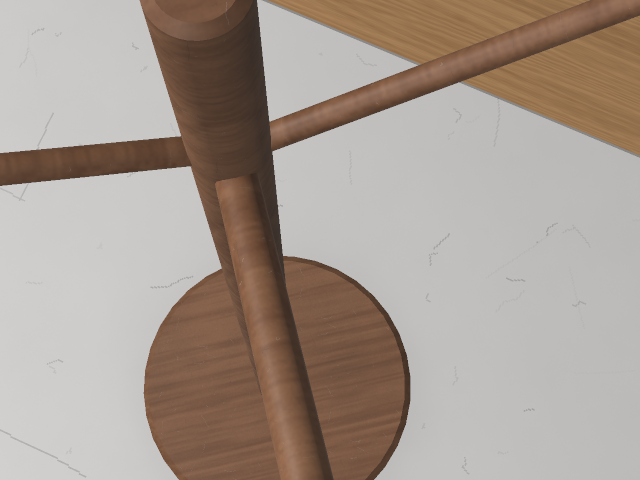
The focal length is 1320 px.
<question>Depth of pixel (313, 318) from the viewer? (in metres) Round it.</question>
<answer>0.63 m</answer>
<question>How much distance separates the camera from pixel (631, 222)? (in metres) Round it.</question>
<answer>0.66 m</answer>
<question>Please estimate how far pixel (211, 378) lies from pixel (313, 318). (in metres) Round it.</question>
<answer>0.06 m</answer>
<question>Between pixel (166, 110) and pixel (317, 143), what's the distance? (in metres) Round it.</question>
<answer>0.08 m</answer>
